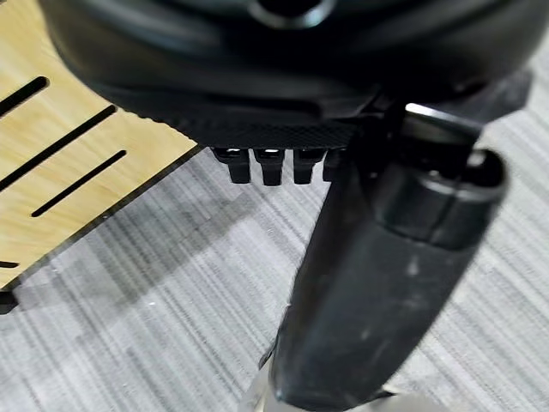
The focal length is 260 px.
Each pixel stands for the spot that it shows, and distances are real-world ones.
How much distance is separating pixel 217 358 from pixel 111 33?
2.117ft

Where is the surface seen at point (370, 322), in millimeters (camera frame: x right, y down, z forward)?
(20, 26, 64)

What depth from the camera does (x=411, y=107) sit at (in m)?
0.053

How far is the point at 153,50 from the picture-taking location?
0.045m

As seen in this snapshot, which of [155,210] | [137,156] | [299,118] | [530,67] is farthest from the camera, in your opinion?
[530,67]

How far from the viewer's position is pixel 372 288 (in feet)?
0.197

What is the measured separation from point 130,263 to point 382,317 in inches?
27.61

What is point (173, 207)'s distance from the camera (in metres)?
0.666

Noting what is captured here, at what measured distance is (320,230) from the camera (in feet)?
0.219

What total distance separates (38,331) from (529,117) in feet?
4.555

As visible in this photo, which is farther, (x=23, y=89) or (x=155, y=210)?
(x=155, y=210)

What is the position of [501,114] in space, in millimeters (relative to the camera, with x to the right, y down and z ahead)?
(44, -21, 54)

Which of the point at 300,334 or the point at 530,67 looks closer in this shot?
the point at 300,334

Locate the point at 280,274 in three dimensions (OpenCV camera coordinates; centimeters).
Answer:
(-1.7, 13.8, 62.4)

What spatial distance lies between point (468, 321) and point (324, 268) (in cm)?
70.8

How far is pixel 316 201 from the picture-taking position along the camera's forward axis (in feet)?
2.210

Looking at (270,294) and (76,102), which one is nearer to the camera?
(76,102)

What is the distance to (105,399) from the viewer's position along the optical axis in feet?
1.822

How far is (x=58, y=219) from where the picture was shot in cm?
50.6

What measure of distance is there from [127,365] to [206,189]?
1.425ft

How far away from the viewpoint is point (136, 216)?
0.659 meters

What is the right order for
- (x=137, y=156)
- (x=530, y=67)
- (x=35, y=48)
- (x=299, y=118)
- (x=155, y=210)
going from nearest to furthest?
(x=299, y=118), (x=35, y=48), (x=137, y=156), (x=155, y=210), (x=530, y=67)

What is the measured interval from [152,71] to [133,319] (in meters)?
0.692
